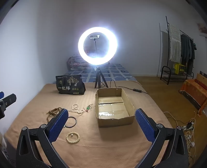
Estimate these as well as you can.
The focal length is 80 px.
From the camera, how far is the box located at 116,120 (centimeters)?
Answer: Looks like 28.4cm.
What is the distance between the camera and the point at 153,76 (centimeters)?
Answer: Estimated at 184.9cm.
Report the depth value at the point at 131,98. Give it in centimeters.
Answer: It's roughly 50.4cm from the lens.
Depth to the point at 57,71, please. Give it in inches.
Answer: 38.1in.
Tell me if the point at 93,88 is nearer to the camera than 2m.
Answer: Yes
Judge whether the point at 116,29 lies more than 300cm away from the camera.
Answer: No
